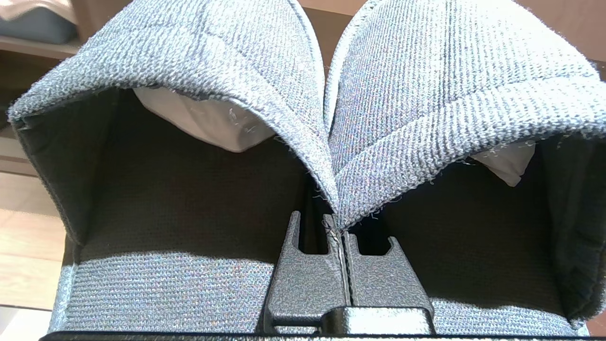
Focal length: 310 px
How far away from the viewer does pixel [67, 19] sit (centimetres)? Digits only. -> 65.1
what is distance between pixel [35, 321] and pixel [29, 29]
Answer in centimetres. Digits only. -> 62.3
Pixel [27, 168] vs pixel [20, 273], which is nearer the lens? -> pixel [20, 273]
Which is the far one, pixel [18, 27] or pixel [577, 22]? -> pixel [18, 27]
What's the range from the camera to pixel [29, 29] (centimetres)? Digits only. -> 63.7
